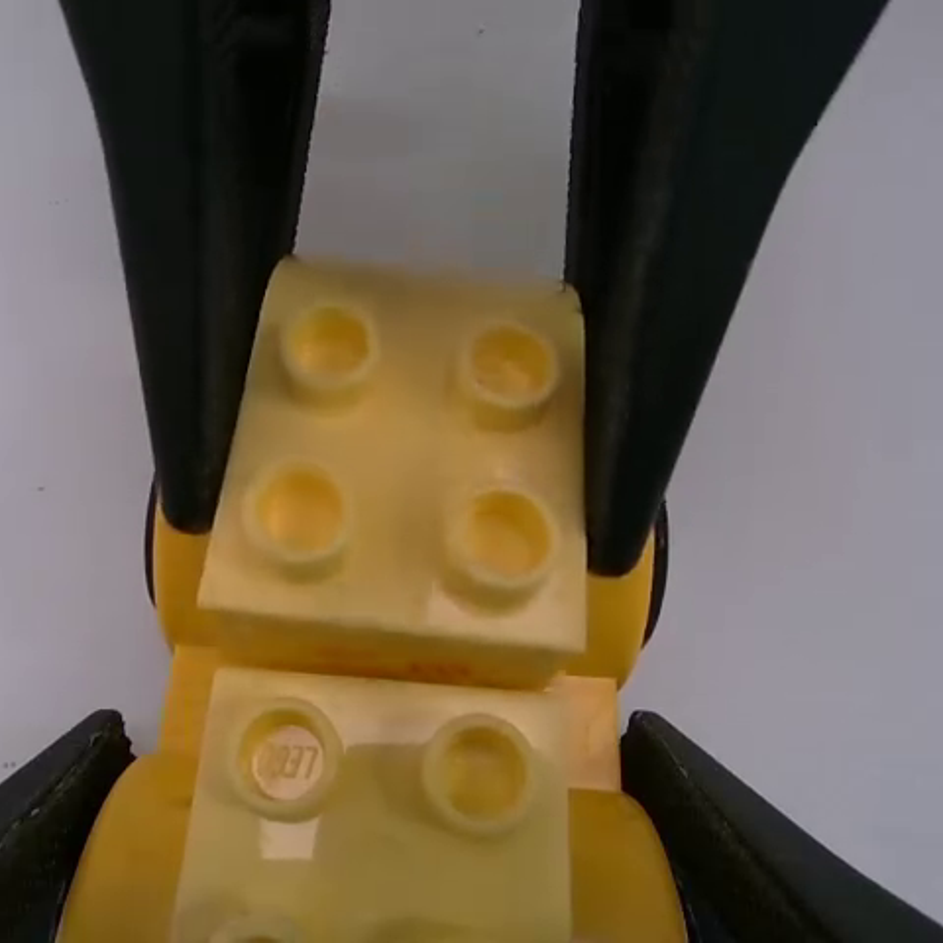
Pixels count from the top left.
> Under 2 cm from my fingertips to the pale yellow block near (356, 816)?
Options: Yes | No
No
